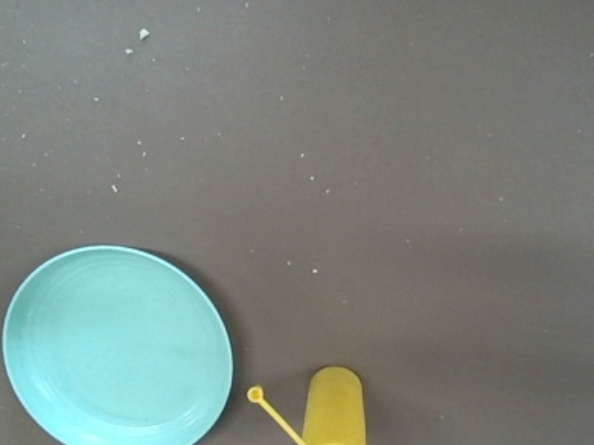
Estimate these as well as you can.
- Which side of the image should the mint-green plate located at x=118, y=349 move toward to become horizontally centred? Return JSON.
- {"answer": "right"}
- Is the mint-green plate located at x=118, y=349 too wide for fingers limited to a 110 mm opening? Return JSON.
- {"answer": true}
